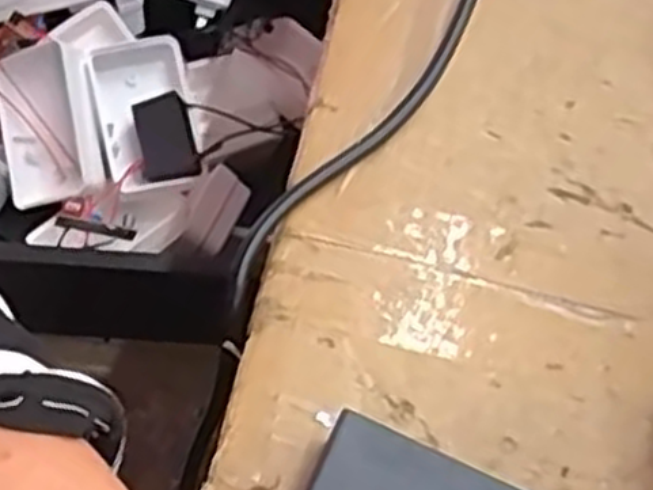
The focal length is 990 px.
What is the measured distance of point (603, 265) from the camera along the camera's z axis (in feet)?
0.916

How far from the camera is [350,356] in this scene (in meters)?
0.249

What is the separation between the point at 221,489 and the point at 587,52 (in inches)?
7.02

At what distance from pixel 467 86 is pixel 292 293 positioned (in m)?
0.091

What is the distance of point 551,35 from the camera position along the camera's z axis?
1.061 ft

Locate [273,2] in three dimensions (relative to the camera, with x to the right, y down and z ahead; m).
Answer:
(-0.041, -0.166, 0.715)

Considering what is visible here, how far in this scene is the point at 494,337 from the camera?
26.0cm

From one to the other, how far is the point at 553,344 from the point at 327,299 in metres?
0.057

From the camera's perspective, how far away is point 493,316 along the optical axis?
265mm

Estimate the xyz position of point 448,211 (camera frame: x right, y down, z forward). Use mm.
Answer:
(31, -8, 281)

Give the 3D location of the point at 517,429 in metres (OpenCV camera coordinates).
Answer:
(0.045, 0.045, 0.246)

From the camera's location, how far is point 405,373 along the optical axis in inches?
9.75

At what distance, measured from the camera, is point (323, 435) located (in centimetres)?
23.6

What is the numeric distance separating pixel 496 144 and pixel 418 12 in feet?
0.176

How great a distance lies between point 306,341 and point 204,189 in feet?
1.150

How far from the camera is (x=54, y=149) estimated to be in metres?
0.589

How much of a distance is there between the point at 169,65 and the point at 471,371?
399 millimetres

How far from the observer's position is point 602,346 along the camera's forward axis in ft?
0.867
